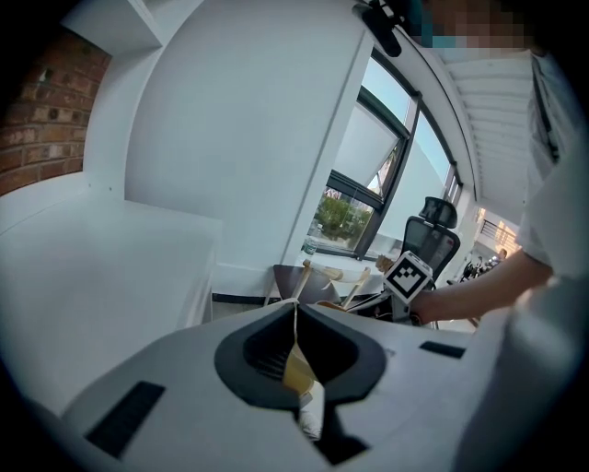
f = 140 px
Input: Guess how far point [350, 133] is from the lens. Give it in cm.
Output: Maybe 105.4 cm.
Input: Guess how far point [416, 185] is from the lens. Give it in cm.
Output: Maybe 142.4 cm.
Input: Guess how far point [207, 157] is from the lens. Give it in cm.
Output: Maybe 55.7 cm.
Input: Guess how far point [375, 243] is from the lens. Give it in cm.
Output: Maybe 163.7 cm.
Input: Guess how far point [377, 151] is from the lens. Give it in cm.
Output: Maybe 120.1 cm.
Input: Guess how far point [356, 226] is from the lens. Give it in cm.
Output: Maybe 144.5 cm.
